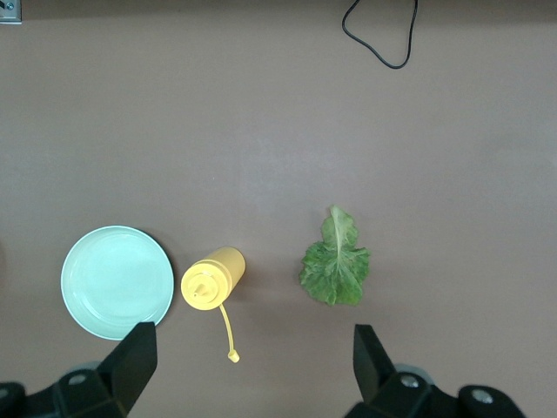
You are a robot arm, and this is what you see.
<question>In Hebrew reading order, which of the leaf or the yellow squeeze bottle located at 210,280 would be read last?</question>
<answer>the yellow squeeze bottle</answer>
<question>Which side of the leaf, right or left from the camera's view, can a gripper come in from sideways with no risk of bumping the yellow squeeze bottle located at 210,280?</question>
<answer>right</answer>
